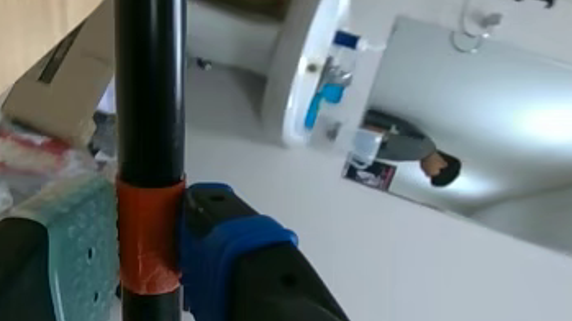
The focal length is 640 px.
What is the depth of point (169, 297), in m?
0.127
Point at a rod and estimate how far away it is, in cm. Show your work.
Location: (151, 41)
Edge pixels: (118, 185), (184, 185)
Size in the image = 184 - 118 = 66 px
Real size ~ 1.2 cm
Depth = focal length * real size / size in the image = 640 * 1.2 / 66 = 11.6 cm
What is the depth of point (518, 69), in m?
2.146
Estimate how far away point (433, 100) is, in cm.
219.8
